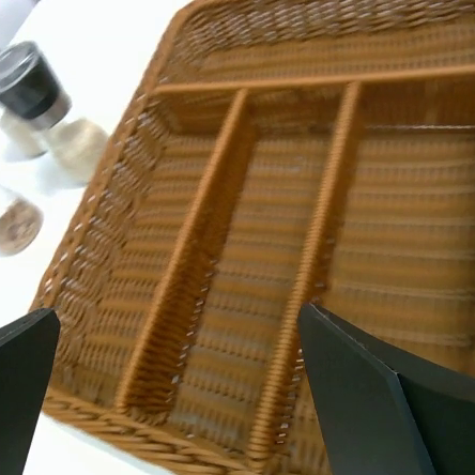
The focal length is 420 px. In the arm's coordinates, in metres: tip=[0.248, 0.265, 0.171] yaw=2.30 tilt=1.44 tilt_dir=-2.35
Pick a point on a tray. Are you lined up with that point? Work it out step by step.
Tray: at (316, 128)
Spot straight below the gripper: (278, 402)
Offset right in the image ≈ 0.059 m
Offset up in the image ≈ 0.204 m
Image right, in the arm's axes = (cos(yaw), sin(yaw)) = (cos(2.30), sin(2.30)) = (-0.666, 0.746)
Image up, in the arm's axes = (-sin(yaw), cos(yaw)) = (-0.746, -0.666)
Move = offset right × image right + offset up × image up = 0.059 × (-0.666, 0.746) + 0.204 × (-0.746, -0.666) = (-0.191, -0.092) m
New position = tip + move = (0.248, 0.265) + (-0.191, -0.092) = (0.057, 0.173) m
Length of the move = √((-0.191)² + (-0.092)²) = 0.212 m
Lined up (within 0.02 m)? 0.212 ≥ 0.02, so no
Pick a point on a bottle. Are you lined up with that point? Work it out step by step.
Bottle: at (2, 218)
Spot straight below the gripper: (278, 402)
Offset right in the image ≈ -0.241 m
Offset up in the image ≈ 0.190 m
Image right, in the arm's axes = (cos(yaw), sin(yaw)) = (cos(2.30), sin(2.30)) = (-0.666, 0.746)
Image up, in the arm's axes = (-sin(yaw), cos(yaw)) = (-0.746, -0.666)
Move = offset right × image right + offset up × image up = -0.241 × (-0.666, 0.746) + 0.190 × (-0.746, -0.666) = (0.019, -0.306) m
New position = tip + move = (0.248, 0.265) + (0.019, -0.306) = (0.267, -0.041) m
Length of the move = √(0.019² + (-0.306)²) = 0.307 m
Lined up (within 0.02 m)? 0.307 ≥ 0.02, so no
